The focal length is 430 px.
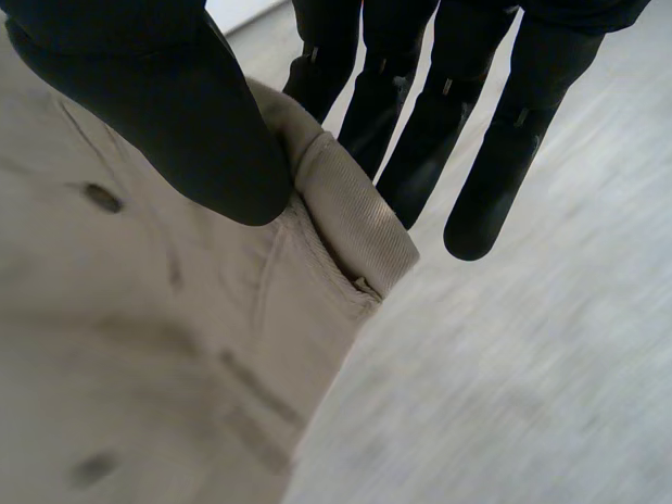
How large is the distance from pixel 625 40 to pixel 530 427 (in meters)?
0.711

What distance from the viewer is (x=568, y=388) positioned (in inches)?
20.28

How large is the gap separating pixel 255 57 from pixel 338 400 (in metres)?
0.616

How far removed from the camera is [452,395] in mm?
527

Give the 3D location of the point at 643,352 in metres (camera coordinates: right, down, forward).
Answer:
(0.378, 0.124, 0.522)

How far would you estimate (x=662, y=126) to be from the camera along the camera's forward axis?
671mm

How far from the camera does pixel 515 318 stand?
1.843 ft

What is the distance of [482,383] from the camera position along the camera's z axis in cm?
53.0

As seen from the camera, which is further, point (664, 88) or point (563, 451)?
point (664, 88)

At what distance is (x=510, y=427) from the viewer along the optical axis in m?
0.502

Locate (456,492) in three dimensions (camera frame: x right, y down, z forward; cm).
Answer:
(13.4, 26.7, 47.5)

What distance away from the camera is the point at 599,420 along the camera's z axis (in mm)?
495

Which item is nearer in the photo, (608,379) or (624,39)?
(608,379)

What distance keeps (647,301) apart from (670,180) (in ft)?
0.679

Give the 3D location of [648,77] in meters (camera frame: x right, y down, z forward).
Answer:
(0.535, -0.298, 0.720)

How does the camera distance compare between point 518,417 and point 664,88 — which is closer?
point 518,417

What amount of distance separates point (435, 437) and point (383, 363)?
0.346 feet

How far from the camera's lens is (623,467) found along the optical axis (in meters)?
0.471

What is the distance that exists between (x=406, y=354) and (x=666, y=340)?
0.319 metres

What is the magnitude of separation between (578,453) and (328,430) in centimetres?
28.5

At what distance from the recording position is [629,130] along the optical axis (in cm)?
67.2
